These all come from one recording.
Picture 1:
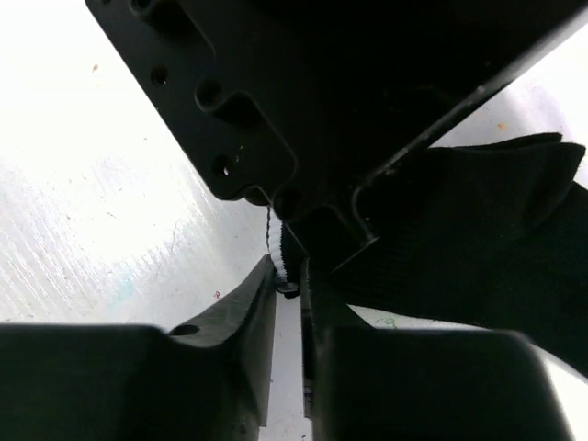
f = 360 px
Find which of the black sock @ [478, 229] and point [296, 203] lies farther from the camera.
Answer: black sock @ [478, 229]
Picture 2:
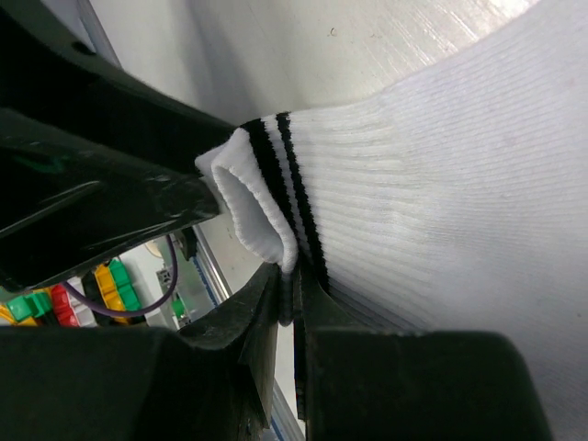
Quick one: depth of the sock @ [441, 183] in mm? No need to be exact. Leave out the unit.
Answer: 76
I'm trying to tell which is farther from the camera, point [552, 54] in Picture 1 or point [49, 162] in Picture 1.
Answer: point [552, 54] in Picture 1
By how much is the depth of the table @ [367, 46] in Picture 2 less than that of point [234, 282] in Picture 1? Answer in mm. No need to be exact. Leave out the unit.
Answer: 77
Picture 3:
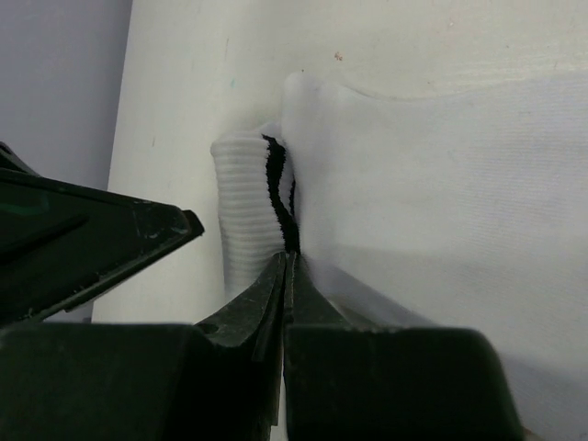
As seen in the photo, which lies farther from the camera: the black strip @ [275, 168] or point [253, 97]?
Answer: point [253, 97]
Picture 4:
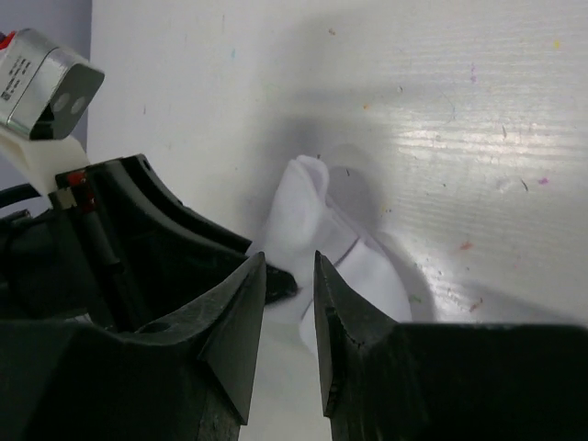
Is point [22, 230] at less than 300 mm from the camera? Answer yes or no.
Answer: Yes
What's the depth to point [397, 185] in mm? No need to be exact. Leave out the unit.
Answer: 190
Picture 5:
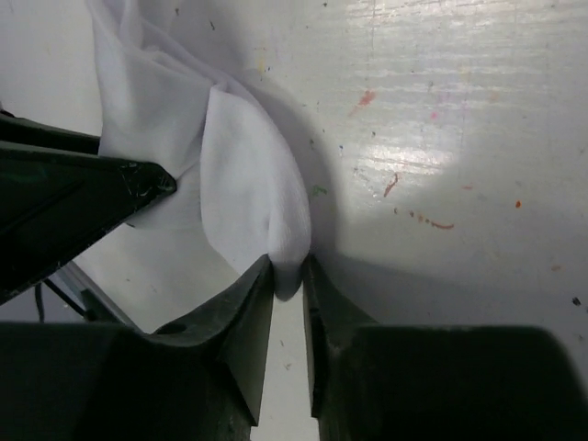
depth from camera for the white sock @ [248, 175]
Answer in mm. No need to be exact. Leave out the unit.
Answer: 146
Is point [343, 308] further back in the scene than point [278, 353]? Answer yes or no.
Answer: No
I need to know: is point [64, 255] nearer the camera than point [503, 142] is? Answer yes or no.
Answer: No
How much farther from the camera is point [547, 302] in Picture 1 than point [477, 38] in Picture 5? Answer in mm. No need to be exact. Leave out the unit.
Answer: 83
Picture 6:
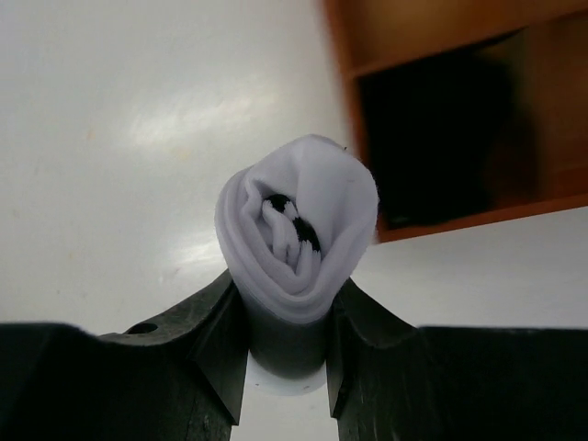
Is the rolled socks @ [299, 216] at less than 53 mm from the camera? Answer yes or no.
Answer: No
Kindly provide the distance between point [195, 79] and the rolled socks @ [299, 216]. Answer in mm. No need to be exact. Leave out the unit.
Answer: 157
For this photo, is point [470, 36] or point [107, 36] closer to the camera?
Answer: point [470, 36]
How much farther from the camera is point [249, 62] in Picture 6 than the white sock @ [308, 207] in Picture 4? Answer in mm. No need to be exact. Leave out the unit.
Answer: 36
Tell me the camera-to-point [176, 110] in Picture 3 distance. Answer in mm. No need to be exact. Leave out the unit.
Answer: 328
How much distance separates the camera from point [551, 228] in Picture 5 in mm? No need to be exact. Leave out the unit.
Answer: 85
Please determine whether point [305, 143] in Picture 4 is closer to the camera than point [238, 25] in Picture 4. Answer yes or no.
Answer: Yes
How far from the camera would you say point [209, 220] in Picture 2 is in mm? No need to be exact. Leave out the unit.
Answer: 294
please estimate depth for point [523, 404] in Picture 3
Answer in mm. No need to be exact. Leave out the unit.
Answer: 88
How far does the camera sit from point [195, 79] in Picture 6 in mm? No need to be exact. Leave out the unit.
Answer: 230
